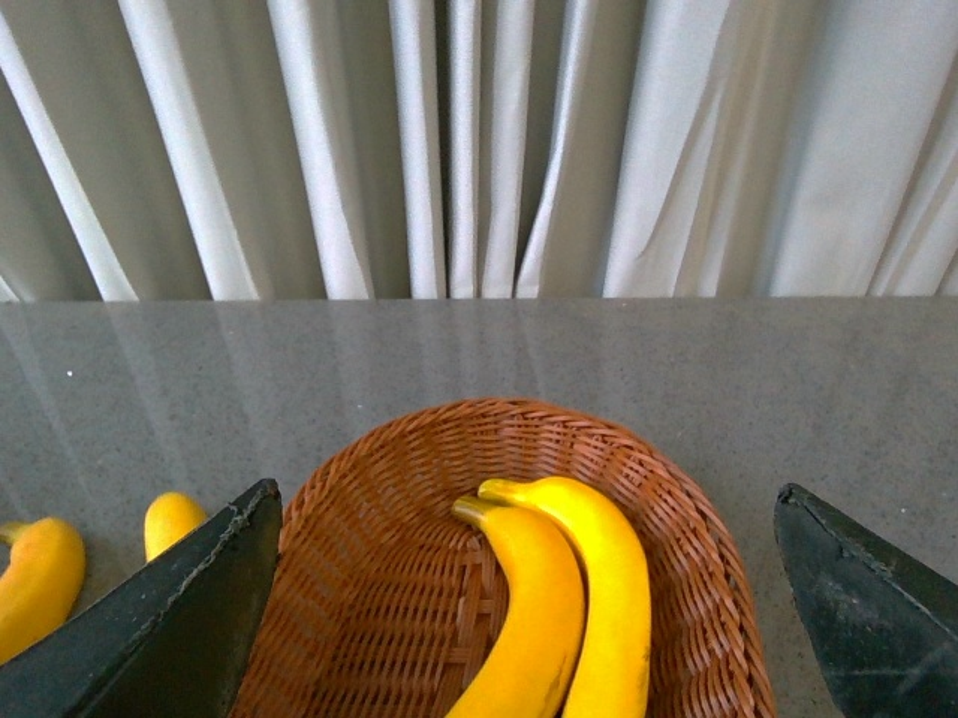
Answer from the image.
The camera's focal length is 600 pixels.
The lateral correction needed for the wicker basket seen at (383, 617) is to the left.
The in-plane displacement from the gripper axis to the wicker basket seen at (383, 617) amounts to 6 cm to the left and 21 cm down.
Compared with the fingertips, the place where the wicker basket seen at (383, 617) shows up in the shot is lower.
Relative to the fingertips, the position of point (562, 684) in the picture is lower.
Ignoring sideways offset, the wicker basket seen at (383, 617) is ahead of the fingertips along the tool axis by 14 cm.
